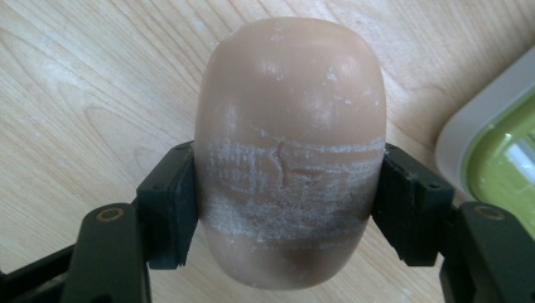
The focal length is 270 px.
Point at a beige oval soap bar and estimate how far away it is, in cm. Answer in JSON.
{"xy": [290, 129], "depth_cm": 6.8}
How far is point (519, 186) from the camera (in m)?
0.13
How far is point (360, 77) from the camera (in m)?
0.07
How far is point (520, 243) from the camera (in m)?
0.06
